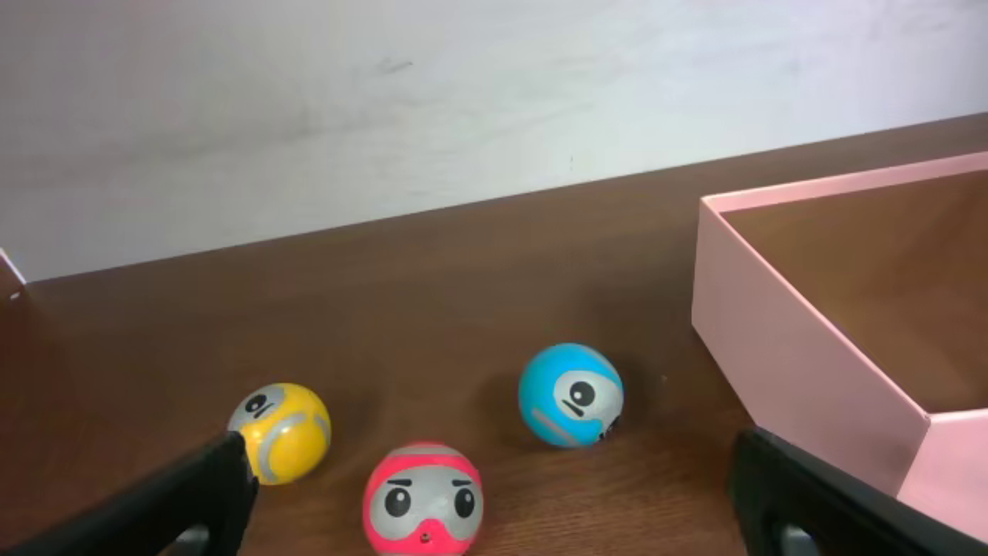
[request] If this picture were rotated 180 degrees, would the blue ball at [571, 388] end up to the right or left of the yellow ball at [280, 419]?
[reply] Left.
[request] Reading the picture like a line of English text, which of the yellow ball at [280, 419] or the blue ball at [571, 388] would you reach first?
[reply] The yellow ball.
